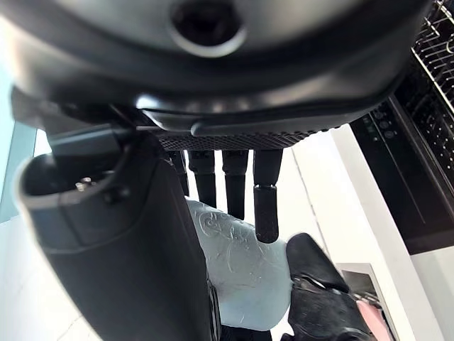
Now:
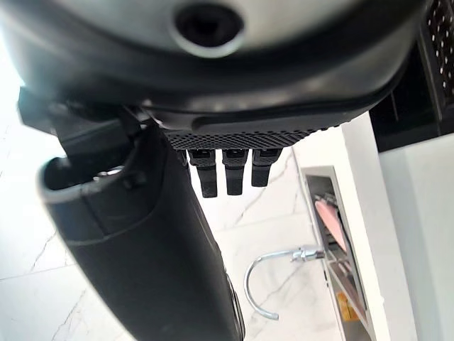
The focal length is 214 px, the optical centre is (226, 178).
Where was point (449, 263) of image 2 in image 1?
out of view
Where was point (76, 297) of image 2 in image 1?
out of view
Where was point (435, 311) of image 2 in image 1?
out of view
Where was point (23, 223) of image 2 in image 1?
hidden
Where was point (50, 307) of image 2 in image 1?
out of view
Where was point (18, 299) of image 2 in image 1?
out of view
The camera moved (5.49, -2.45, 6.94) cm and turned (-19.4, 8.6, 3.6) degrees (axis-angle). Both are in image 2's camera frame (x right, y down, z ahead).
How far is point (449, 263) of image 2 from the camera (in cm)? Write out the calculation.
Same point in image 1: out of view, so can't triangulate
Estimated depth ≈ 30.4 cm
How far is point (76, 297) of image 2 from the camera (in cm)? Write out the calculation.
Same point in image 1: out of view, so can't triangulate
Estimated depth ≈ 69.6 cm
